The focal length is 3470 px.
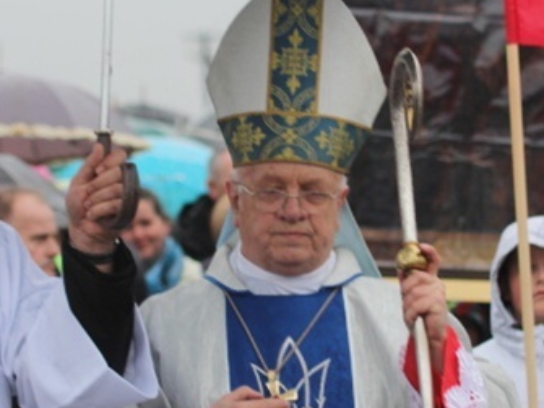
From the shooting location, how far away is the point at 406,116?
8.06 meters

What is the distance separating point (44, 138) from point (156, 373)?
1416 cm

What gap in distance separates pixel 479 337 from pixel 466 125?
1.43 m

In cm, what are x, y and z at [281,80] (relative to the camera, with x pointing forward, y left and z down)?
(878, -2, -31)

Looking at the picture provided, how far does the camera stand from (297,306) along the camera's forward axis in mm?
8780

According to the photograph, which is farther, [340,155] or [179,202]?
[179,202]

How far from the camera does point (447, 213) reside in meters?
13.4

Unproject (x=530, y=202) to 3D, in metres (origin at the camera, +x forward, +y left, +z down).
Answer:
(13.36, -0.99, -0.01)

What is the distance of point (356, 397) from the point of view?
8.56 m

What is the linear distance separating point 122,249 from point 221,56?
4.50 feet

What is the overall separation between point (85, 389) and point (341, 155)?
1407 mm

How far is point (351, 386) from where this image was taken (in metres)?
8.58

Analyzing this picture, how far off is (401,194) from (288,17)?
1225 millimetres

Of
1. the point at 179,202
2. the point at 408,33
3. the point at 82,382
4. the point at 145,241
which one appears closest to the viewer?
the point at 82,382

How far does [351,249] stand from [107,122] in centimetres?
158

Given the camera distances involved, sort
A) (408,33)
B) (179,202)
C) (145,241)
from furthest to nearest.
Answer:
(179,202)
(145,241)
(408,33)

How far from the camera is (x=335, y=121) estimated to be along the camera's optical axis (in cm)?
876

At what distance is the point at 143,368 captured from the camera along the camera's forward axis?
7.95 metres

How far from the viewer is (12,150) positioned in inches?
890

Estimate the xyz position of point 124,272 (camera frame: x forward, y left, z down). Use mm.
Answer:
(7670, 327, 151)

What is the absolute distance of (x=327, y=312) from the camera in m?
8.77

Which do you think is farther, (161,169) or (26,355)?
(161,169)

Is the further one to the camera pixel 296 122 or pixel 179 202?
pixel 179 202
